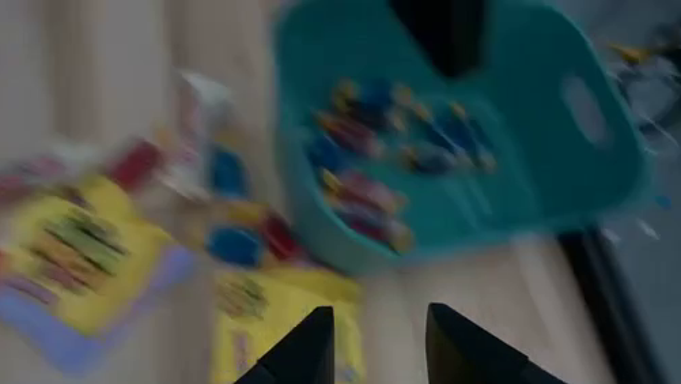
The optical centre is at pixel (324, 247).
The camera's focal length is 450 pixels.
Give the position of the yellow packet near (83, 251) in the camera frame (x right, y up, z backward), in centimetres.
(-12.1, -0.2, -21.8)

